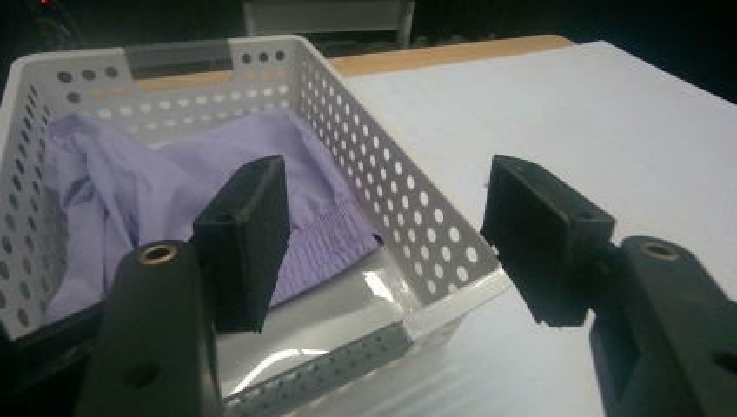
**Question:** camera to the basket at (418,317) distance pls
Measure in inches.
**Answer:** 5.8in.

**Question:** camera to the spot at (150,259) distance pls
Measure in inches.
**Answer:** 2.9in.

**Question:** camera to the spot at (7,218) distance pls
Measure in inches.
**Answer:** 6.9in.

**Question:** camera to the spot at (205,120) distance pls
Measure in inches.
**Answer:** 13.5in.

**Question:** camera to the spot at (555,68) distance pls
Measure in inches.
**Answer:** 22.4in.

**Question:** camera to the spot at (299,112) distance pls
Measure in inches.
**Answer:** 14.6in.

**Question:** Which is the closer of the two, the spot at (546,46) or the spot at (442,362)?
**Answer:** The spot at (442,362).

